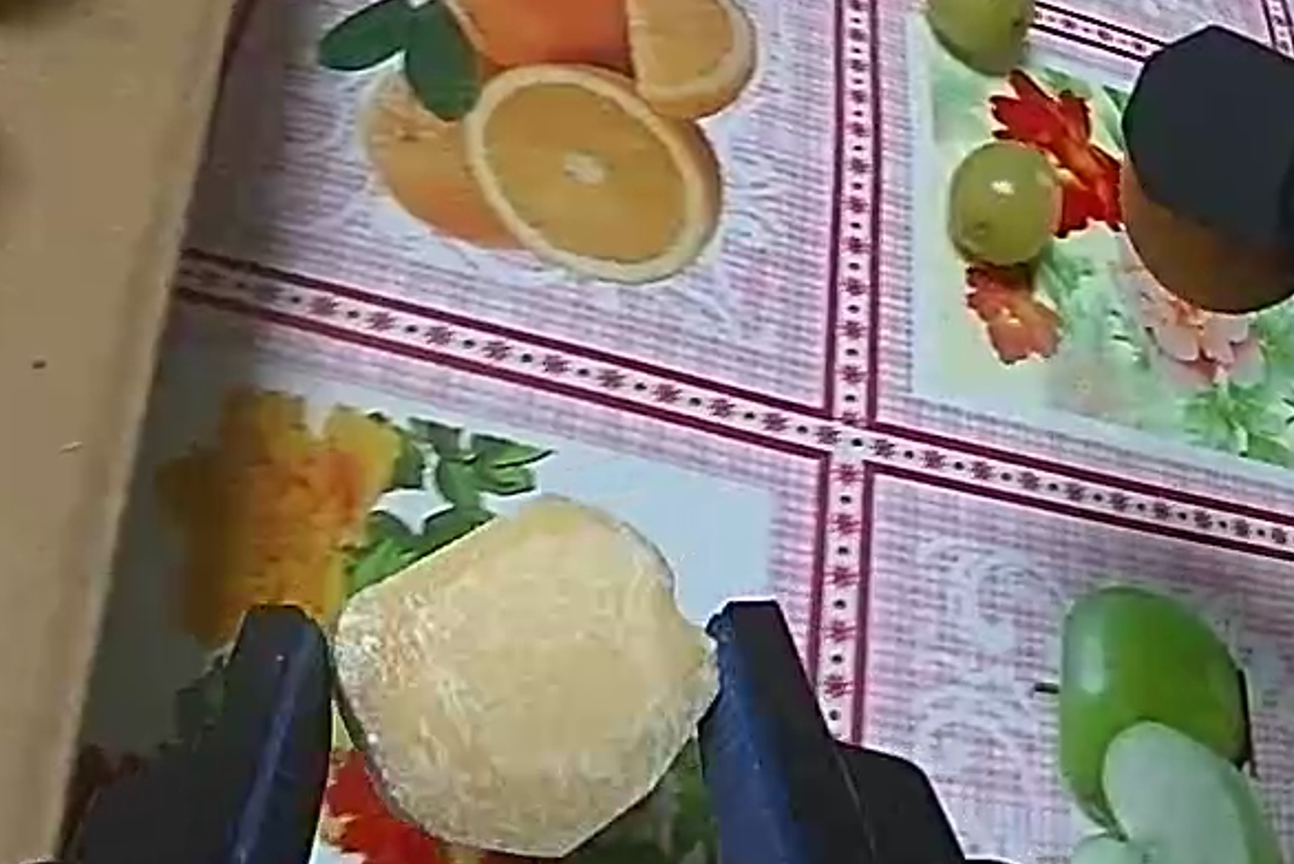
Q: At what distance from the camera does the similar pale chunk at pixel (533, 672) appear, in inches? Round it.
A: Roughly 4 inches from the viewpoint.
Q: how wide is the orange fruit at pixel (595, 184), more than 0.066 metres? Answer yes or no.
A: No
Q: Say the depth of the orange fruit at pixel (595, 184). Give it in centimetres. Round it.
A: It's about 24 centimetres away.
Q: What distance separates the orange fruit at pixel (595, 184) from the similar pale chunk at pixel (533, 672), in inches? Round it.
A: 6 inches
